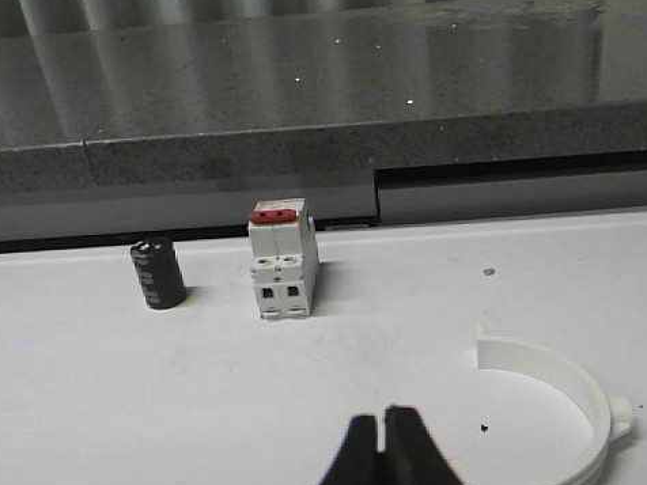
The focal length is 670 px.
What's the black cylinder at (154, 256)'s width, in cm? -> 2.8 centimeters.
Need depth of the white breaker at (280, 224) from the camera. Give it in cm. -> 45.1 centimeters.
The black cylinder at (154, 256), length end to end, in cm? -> 5.1 centimeters.
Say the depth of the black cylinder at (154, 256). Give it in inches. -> 18.7 inches.
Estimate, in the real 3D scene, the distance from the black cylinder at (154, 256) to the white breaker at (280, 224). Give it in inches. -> 3.9 inches.
